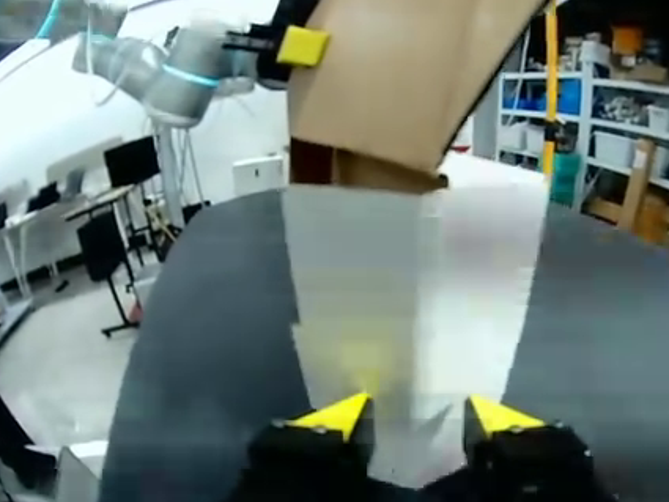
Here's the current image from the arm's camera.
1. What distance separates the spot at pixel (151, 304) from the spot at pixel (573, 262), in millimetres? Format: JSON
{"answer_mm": 486}
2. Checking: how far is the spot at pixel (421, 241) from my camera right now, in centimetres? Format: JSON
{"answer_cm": 7.1}
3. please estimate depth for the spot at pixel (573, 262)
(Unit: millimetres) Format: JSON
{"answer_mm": 315}
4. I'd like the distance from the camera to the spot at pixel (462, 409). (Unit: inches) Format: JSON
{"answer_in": 4.1}
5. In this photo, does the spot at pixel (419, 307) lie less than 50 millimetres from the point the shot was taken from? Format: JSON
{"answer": false}
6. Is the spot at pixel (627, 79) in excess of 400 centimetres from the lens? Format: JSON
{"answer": false}
